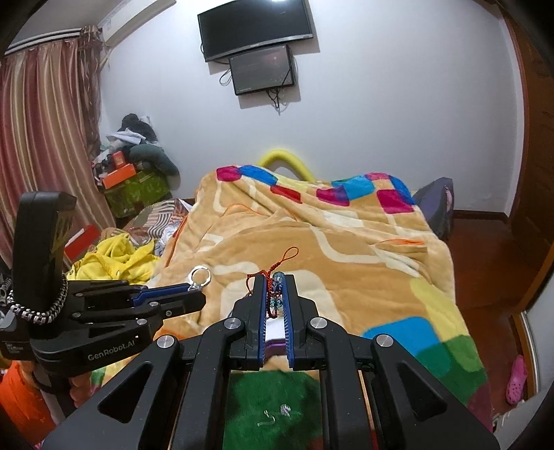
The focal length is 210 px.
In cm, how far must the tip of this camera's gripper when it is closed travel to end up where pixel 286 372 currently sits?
14.7

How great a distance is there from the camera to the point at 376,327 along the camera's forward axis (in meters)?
0.236

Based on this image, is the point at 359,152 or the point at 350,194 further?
the point at 359,152

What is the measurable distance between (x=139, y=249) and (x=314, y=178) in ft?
3.905

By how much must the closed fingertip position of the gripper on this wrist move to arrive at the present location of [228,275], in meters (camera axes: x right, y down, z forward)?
(-0.076, 0.045, 0.242)

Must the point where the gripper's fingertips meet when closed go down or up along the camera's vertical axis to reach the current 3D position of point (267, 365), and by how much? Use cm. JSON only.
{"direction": "down", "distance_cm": 12.5}

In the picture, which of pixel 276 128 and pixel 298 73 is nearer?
pixel 298 73

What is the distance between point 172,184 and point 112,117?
3.531ft

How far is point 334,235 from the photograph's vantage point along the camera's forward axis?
16.16 inches

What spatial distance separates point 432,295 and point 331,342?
0.304m

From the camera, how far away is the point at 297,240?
0.393 m

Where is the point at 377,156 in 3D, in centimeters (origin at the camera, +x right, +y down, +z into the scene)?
(71.8, -48.6, 124.9)

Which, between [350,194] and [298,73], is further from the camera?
[298,73]

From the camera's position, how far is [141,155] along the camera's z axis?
1.406 meters

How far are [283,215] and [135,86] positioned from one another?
6.369ft

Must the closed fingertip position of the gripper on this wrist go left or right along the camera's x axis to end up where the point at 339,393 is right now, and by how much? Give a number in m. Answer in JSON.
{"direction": "right", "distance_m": 0.019}

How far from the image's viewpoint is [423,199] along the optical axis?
1.107m

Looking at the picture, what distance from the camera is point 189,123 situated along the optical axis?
4.744ft

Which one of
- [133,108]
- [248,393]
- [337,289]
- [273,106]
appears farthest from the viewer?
[133,108]

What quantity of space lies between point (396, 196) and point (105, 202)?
2.111 m

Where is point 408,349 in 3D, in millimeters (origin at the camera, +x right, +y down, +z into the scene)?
(170, 147, 191)

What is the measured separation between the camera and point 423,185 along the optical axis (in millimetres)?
1239

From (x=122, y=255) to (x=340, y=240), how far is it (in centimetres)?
70.9

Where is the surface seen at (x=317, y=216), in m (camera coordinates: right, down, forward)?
(0.136, -0.036, 0.603)

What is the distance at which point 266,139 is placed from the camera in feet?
4.584

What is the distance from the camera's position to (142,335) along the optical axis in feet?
0.332

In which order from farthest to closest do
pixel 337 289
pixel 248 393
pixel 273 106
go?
pixel 273 106
pixel 337 289
pixel 248 393
